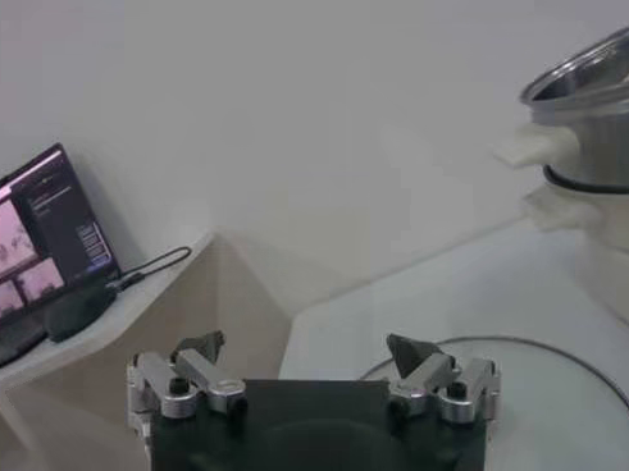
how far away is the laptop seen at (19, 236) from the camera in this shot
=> About 0.734m
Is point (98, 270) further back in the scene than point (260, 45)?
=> Yes
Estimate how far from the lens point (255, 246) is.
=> About 0.725m
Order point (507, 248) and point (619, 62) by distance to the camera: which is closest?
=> Point (619, 62)
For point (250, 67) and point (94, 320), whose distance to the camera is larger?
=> Point (250, 67)
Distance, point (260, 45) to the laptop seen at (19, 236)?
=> About 0.549m
